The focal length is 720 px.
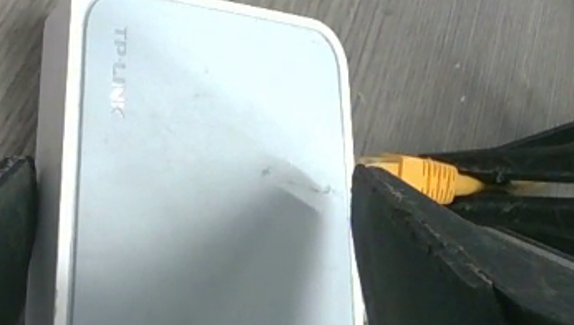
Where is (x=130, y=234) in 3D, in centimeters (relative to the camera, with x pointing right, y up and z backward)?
(-3.0, -1.3, -13.3)

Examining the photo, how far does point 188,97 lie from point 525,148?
4.35 inches

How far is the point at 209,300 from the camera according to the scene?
0.463 feet

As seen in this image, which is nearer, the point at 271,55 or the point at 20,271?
the point at 20,271

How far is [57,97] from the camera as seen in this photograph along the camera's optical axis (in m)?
0.14

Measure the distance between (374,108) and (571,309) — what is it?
0.510ft

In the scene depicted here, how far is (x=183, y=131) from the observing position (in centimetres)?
14.4

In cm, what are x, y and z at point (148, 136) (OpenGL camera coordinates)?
(-2.7, 0.5, -13.9)

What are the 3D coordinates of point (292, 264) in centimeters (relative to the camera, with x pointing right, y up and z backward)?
(0.1, -2.1, -15.5)

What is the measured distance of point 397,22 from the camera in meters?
0.24

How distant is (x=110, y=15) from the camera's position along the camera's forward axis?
0.458ft

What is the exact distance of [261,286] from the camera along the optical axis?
0.15 m

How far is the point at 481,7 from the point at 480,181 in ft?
0.30

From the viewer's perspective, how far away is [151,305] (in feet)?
0.44

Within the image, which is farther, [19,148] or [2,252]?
[19,148]

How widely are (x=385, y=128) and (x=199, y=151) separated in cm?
9.6

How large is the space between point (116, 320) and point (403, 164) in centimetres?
9.9

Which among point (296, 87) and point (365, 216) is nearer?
point (365, 216)

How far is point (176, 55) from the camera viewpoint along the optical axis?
0.479ft

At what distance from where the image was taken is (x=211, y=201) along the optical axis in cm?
14.5

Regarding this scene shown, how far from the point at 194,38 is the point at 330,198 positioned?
0.05m
